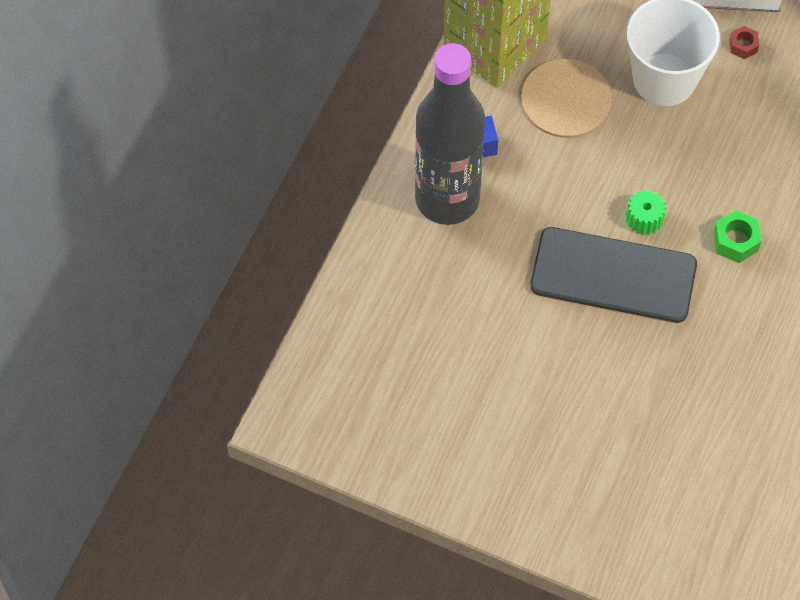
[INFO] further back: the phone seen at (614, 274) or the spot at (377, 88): spot at (377, 88)
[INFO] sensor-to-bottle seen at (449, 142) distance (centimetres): 189
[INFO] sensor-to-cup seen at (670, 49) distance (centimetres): 209
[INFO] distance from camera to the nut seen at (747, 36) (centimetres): 210
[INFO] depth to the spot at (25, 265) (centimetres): 226
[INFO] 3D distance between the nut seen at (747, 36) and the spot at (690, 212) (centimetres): 20
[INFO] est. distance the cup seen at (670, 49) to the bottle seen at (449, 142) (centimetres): 31
